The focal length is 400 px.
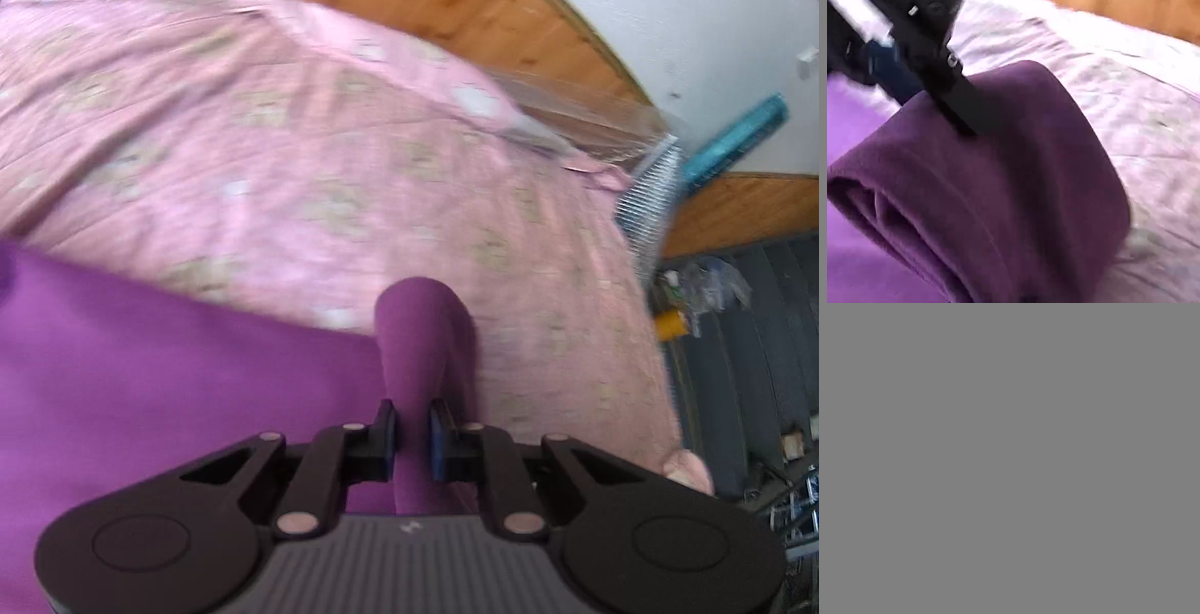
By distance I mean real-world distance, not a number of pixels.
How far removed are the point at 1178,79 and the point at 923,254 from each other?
473mm

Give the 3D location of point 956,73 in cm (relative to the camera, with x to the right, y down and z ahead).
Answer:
(-2.0, -2.8, 14.4)

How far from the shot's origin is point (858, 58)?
0.173 metres

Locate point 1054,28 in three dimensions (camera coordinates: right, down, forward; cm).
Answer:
(5.9, -17.8, 56.3)

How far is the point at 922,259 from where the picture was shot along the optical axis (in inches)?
4.60

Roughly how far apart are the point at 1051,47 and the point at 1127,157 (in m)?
0.223

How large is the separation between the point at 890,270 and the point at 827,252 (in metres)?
0.035

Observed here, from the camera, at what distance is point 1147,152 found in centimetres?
34.6

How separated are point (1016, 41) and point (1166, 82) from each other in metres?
0.196

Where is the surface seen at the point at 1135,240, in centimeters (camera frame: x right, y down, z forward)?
(8.1, 5.7, 25.5)

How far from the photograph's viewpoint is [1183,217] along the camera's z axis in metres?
0.283

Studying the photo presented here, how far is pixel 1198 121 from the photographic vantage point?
421 millimetres

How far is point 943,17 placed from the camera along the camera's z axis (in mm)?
133

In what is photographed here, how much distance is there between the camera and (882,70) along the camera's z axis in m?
0.175

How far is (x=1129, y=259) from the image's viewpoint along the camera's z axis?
0.242 metres

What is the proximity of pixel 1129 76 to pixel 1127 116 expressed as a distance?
109mm

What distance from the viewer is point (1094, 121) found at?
1.214ft
